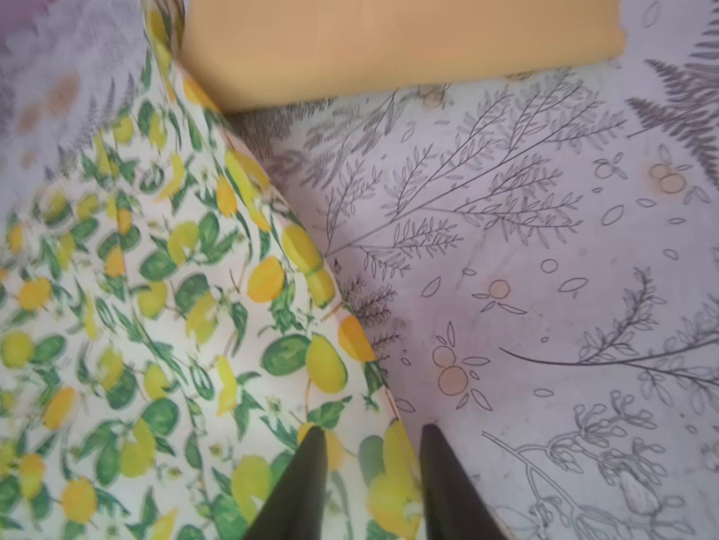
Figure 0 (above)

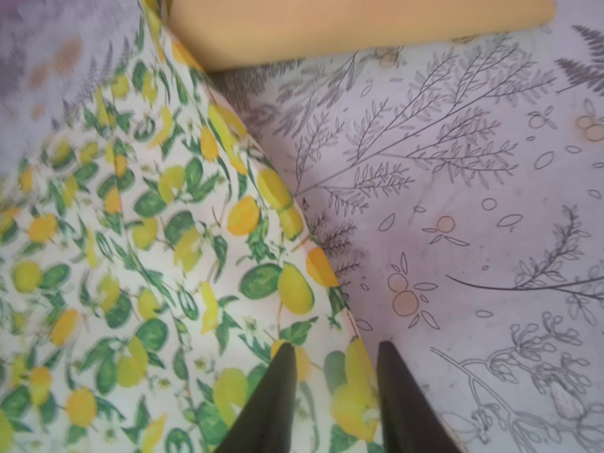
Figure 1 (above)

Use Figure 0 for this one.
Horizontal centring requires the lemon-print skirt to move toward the right.
